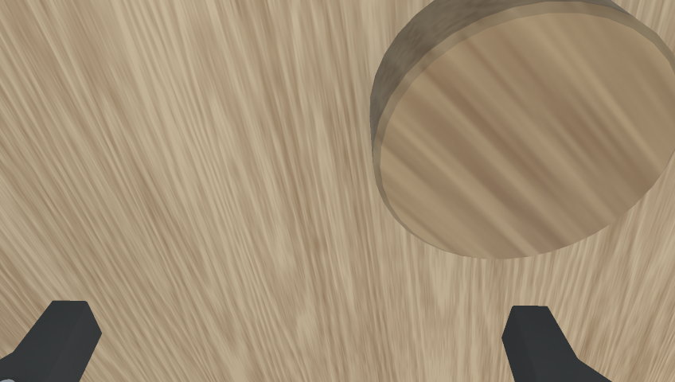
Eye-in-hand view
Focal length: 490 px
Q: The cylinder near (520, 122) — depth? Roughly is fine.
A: ~3 inches
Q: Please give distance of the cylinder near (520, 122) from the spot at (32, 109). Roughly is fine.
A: ~4 inches
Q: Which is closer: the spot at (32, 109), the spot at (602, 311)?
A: the spot at (32, 109)
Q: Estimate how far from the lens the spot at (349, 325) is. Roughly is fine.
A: ~6 inches
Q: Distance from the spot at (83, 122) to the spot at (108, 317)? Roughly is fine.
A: ~3 inches
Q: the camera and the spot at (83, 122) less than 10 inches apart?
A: yes
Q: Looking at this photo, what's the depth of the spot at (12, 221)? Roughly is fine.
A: ~5 inches
